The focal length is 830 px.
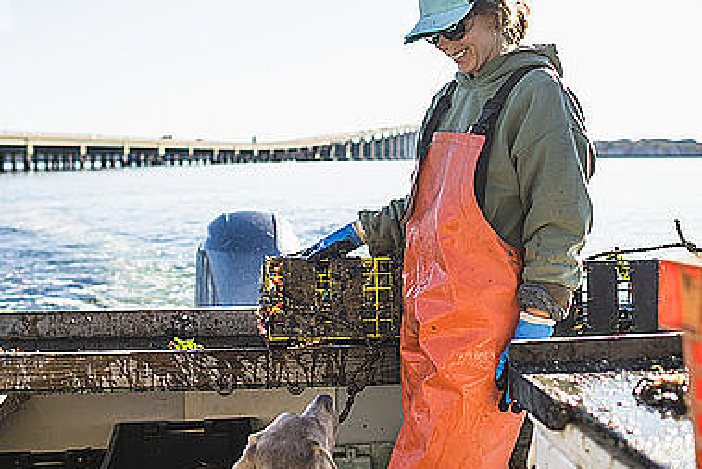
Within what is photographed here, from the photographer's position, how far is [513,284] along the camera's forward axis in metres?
3.20

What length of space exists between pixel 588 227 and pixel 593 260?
4.62 ft

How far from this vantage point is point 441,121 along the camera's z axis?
12.1 feet

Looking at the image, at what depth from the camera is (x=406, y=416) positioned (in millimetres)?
3400

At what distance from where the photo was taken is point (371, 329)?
406cm

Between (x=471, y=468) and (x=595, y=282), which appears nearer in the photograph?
(x=471, y=468)

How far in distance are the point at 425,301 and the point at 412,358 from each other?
281 mm

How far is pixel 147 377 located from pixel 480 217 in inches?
71.6

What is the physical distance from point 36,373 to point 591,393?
109 inches

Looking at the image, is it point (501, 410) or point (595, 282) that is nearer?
point (501, 410)

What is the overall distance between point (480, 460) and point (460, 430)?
159mm

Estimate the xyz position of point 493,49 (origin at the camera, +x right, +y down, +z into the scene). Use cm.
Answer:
(58, -76, 349)

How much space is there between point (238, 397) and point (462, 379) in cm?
216

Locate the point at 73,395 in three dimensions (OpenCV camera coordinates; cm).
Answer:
(-168, 97, 489)

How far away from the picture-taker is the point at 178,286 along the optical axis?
53.8 ft

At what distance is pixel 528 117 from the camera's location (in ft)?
10.4

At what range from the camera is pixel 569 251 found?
3071 millimetres

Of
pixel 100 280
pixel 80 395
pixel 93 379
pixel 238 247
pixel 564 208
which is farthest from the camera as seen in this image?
pixel 100 280

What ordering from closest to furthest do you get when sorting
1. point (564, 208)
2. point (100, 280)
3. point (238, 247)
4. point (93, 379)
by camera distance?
point (564, 208), point (93, 379), point (238, 247), point (100, 280)

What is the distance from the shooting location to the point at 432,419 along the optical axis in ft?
10.5

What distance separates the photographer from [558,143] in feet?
10.2

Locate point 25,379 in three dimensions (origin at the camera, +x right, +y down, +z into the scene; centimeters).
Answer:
(-157, 70, 390)

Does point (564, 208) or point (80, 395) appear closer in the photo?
point (564, 208)
